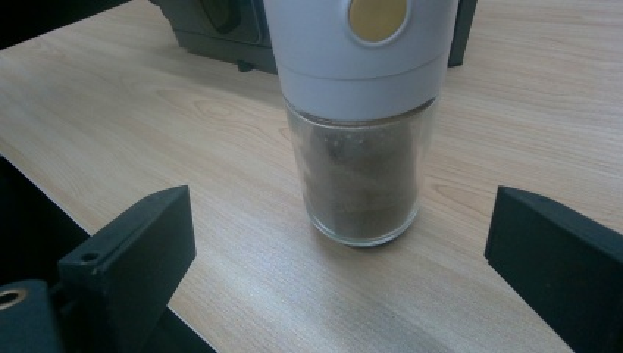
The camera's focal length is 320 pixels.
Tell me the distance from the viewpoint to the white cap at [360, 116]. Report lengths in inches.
3.9 inches

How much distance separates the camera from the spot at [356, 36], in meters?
0.080 meters

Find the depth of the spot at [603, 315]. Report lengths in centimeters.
6.2 centimeters

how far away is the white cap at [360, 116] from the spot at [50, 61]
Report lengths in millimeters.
491 millimeters

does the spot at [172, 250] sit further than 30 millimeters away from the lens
Yes

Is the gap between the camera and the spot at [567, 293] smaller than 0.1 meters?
Yes

